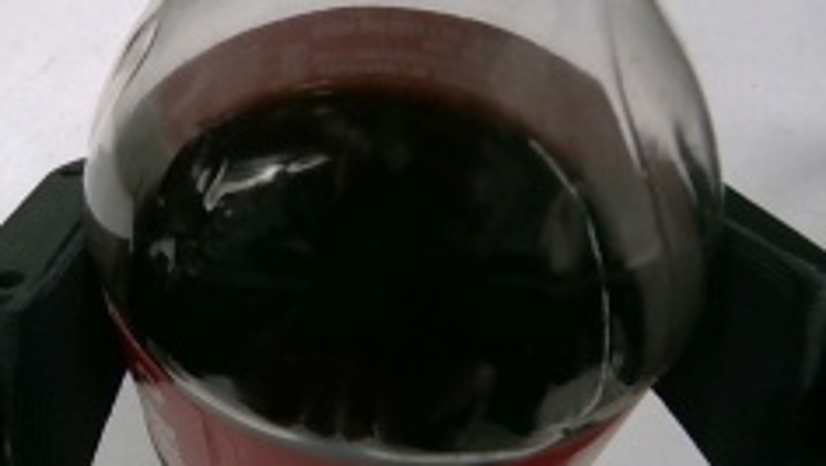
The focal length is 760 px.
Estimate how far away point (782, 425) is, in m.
0.078
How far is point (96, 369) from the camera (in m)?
0.090
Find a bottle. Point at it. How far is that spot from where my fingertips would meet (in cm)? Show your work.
Where the fingertips would meet: pixel (386, 210), depth ≈ 11.2 cm
Bottle: pixel (404, 180), depth ≈ 6.7 cm
Ahead = object depth - fingertip depth = 6.7 - 11.2 = -4.5 cm
Right of the fingertips ≈ -0.2 cm
Down from the fingertips ≈ -0.3 cm
Straight-line distance = √(ahead² + right² + down²) = √((-4.5)² + (-0.2)² + (-0.3)²) = 4.5 cm
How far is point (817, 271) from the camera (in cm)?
7.7
